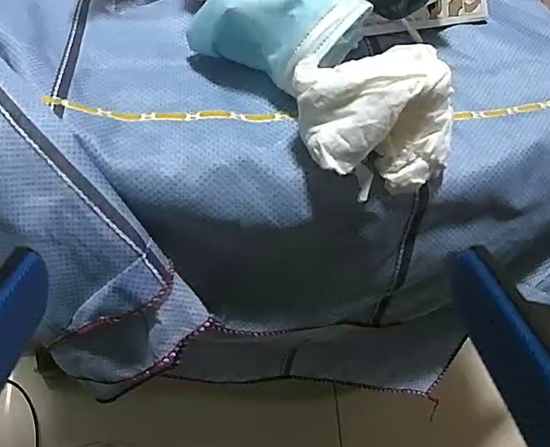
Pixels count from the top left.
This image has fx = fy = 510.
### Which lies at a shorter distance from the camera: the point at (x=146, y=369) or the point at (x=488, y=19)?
the point at (x=146, y=369)

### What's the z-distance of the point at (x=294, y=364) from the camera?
approximately 38.3cm

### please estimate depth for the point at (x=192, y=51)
approximately 25.8cm

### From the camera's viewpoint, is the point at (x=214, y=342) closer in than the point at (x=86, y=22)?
no

